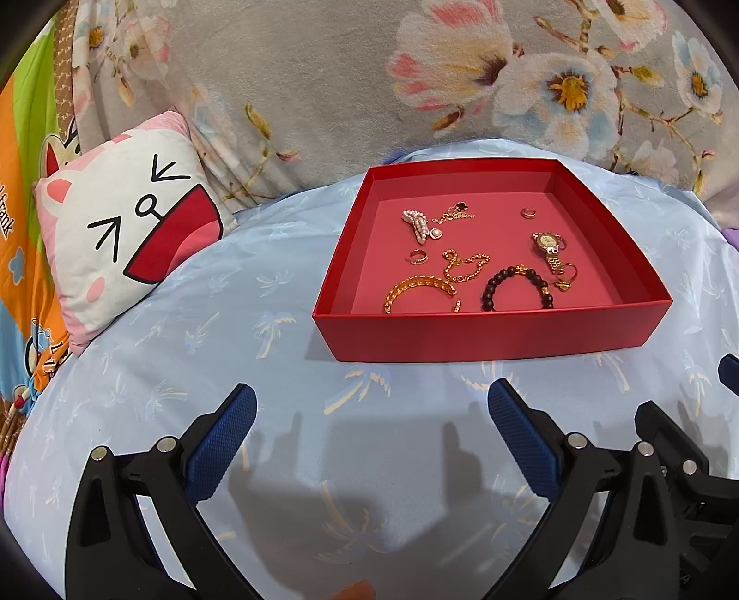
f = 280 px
Operator: In three-dimensional space, how far apart are the spot at pixel (469, 394) and the spot at pixel (494, 249)?
[1] 5.8 inches
[2] 1.4 inches
[3] 0.7 inches
[4] 2.8 inches
Robot: 1
Operator: Who is nearer to the camera, the spot at pixel (469, 394) or the spot at pixel (206, 251)?
[1] the spot at pixel (206, 251)
[2] the spot at pixel (469, 394)
Robot: 2
Operator: Is the spot at pixel (511, 242) nearer to the camera than the spot at pixel (510, 362), or the other way round?
[1] the spot at pixel (511, 242)
[2] the spot at pixel (510, 362)
Robot: 2
